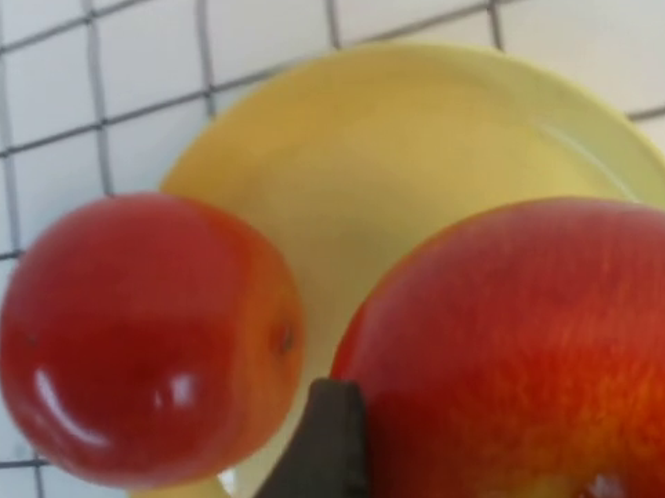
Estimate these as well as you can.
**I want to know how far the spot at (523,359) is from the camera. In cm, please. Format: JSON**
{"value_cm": 9.4}

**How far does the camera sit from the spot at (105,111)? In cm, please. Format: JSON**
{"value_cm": 30.6}

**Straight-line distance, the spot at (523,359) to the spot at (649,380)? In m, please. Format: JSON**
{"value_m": 0.013}

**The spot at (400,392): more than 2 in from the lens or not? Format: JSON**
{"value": true}

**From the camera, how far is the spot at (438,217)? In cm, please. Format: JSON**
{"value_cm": 24.0}

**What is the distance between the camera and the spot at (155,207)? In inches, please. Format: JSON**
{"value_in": 8.4}

